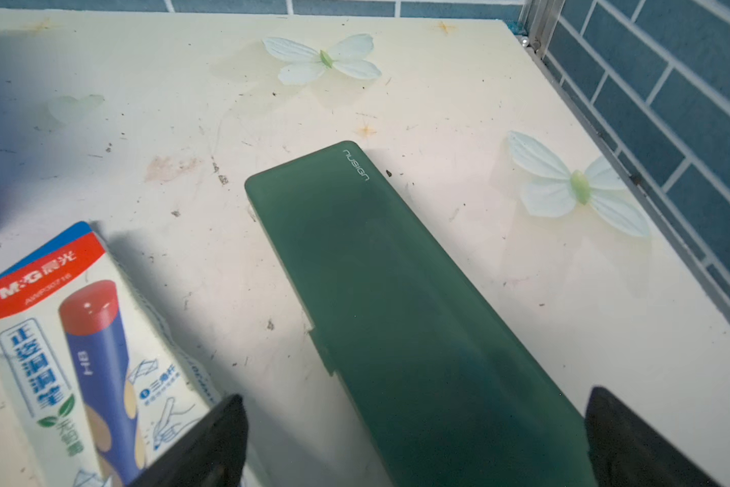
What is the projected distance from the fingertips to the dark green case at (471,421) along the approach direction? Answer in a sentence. Along where the gripper points, the separation between its tips and the dark green case at (471,421) is 0.023 metres.
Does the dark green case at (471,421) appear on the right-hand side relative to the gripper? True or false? True
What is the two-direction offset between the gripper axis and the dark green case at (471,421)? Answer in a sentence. The in-plane displacement from the gripper axis to the dark green case at (471,421) amounts to 0.025 metres right and 0.043 metres down.
